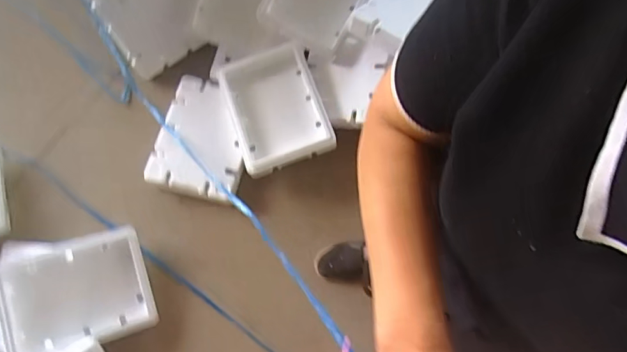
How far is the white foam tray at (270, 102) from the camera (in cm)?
136.5
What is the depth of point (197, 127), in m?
1.355
